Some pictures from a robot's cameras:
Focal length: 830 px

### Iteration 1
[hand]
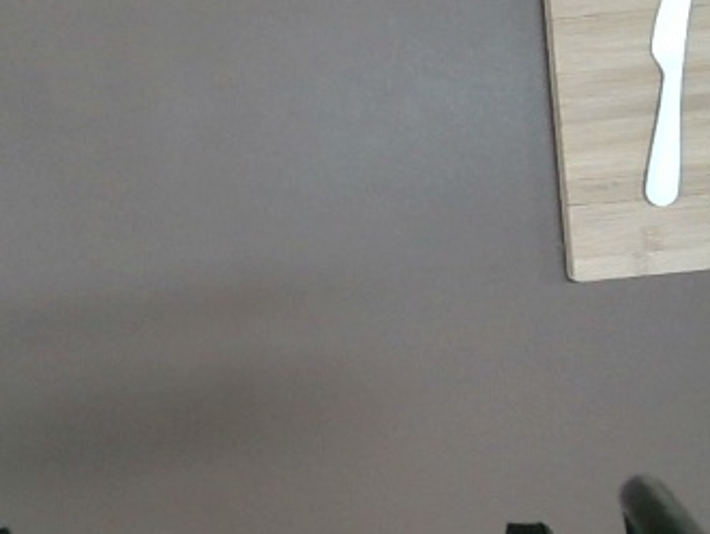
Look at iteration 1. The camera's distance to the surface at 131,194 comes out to 23.6 in.
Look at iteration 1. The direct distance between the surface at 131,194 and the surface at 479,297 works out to 10.4 in.

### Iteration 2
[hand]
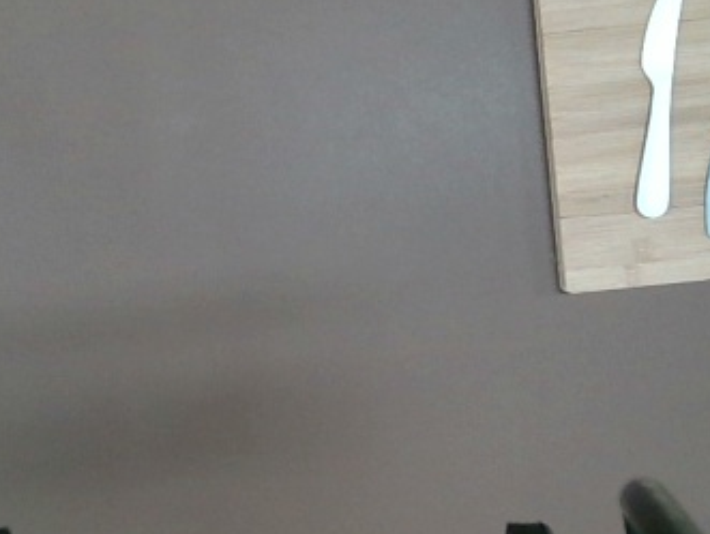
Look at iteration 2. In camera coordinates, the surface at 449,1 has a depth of 23.5 in.
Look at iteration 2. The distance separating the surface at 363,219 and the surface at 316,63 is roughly 4.7 in.

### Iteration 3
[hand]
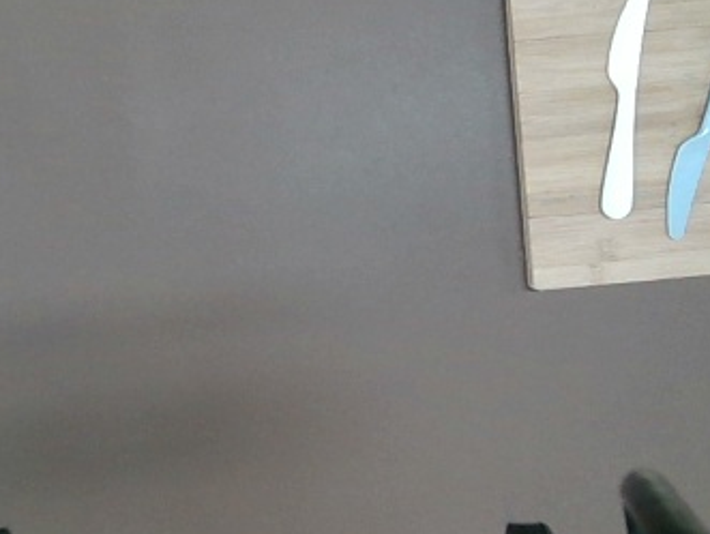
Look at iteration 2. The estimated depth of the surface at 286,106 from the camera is 23.7 in.
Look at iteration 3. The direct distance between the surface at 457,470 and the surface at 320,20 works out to 14.2 in.
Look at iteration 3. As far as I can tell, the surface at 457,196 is 25.0 in from the camera.
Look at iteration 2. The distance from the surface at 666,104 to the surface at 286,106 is 10.6 in.
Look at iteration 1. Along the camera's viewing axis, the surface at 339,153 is 23.6 in out.
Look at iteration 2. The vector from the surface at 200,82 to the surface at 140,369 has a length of 8.6 in.
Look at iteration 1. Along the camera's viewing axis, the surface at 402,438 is 24.6 in out.
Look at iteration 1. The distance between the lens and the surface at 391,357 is 24.3 in.
